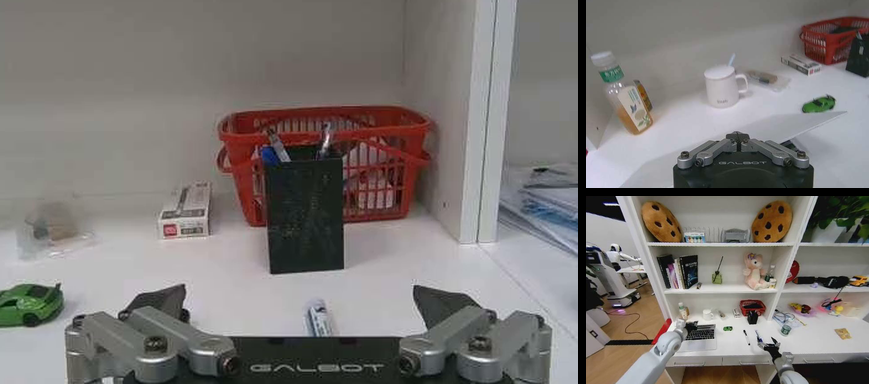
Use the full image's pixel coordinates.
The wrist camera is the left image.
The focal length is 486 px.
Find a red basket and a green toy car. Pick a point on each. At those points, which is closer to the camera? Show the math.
Red basket: pixel (382, 150), depth ≈ 52.9 cm
Green toy car: pixel (9, 304), depth ≈ 39.1 cm
Depths: 39.1 < 52.9
Closer: green toy car
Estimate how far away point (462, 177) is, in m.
0.493
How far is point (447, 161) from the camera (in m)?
0.532
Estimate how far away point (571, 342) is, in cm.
34.4
